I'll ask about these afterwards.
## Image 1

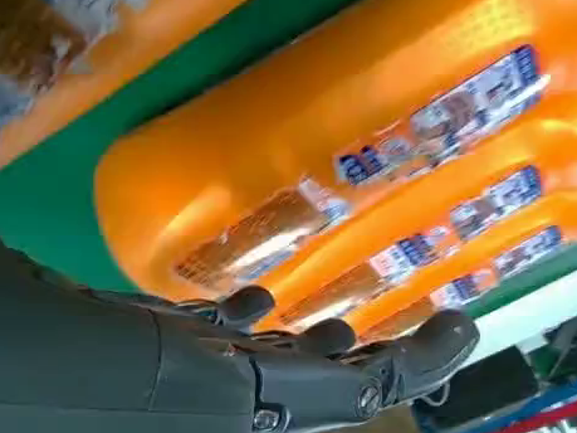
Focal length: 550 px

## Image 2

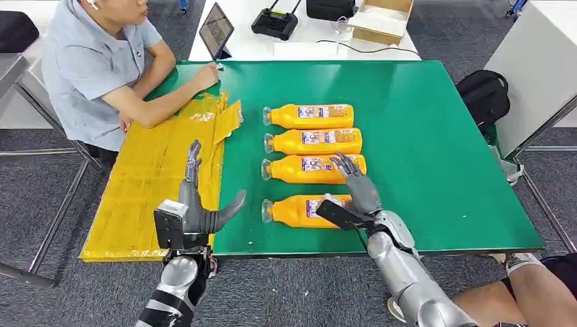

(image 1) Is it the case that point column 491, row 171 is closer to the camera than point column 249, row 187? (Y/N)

N.

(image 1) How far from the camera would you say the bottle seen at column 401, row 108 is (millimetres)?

176 mm.

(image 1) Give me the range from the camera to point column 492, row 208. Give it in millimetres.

248 mm.

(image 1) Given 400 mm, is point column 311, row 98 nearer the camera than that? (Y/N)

Y.

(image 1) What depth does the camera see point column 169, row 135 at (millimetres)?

194 mm.

